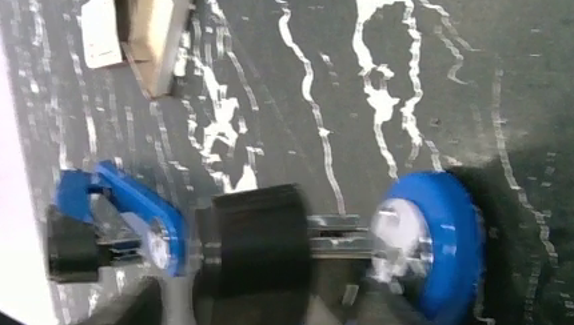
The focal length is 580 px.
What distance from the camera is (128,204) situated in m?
0.345

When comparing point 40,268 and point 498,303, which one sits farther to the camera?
point 40,268

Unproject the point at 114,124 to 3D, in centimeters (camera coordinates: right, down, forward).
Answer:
(-11.4, -2.5, 38.7)

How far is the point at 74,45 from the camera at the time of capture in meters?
0.458

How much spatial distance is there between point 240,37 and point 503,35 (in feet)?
0.394

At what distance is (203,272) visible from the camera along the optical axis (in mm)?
121

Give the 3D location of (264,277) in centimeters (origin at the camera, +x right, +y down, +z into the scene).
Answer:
(-0.5, 2.5, 12.1)

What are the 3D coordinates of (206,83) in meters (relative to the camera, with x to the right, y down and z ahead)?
(-0.035, -0.034, 0.257)

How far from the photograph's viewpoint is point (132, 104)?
0.349 meters

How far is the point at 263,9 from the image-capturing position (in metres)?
0.210

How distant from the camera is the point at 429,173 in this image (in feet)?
0.444

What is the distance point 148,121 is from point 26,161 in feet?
1.708

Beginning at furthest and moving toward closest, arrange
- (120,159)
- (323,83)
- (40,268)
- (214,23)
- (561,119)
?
1. (40,268)
2. (120,159)
3. (214,23)
4. (323,83)
5. (561,119)

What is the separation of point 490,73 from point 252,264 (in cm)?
6.7

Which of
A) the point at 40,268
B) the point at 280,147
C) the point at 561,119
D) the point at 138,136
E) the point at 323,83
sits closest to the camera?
the point at 561,119

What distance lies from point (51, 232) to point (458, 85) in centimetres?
21.4

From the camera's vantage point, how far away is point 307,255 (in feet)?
0.406

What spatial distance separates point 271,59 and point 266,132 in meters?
0.026

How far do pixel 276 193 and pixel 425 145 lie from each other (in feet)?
0.138

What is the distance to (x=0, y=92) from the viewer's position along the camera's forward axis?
827 mm

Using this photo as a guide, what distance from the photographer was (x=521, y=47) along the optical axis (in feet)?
0.401

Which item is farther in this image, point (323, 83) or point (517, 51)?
point (323, 83)

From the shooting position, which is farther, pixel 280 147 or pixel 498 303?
pixel 280 147
